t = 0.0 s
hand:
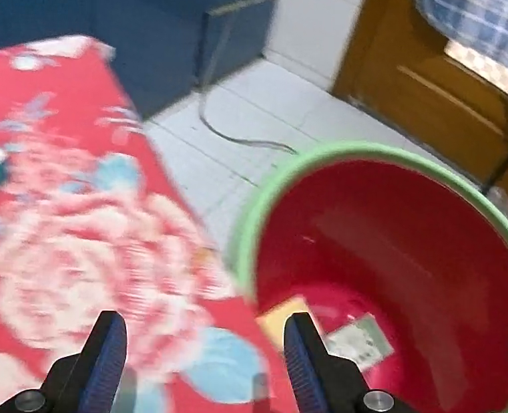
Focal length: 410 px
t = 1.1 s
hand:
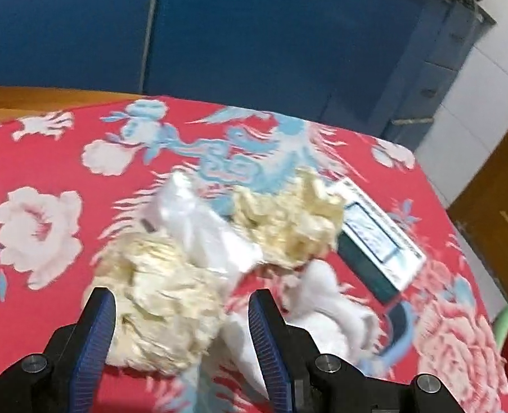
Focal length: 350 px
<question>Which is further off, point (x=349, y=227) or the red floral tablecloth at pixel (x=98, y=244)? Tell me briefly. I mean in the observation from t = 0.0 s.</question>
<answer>Farther: point (x=349, y=227)</answer>
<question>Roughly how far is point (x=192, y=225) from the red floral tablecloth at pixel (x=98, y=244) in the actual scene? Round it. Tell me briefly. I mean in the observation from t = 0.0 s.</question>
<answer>About 0.05 meters, straight-line.</answer>
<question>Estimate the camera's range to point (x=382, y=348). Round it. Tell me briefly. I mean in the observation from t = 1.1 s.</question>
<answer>0.20 meters or so.</answer>
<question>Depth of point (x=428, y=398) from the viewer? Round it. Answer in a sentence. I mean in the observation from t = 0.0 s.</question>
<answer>I'd estimate 0.37 meters.</answer>
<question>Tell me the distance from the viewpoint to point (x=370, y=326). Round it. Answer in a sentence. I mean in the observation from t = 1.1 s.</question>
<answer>Its depth is about 0.16 meters.</answer>
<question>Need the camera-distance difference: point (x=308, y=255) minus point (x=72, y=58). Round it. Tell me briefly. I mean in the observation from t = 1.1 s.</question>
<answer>Close to -0.20 meters.</answer>
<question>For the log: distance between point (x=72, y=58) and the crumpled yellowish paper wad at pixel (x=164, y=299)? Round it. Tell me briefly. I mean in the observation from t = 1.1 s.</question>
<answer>About 0.42 meters, straight-line.</answer>
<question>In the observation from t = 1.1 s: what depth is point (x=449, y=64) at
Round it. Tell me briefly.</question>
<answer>About 1.04 meters from the camera.</answer>
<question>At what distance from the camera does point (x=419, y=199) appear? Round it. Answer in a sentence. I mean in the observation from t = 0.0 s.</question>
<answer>It's roughly 0.35 meters from the lens.</answer>
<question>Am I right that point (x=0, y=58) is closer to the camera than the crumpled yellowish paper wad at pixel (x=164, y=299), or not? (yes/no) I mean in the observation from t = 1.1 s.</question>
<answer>No.</answer>
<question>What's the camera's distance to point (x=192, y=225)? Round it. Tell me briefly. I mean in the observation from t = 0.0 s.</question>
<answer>Somewhere near 0.22 meters.</answer>
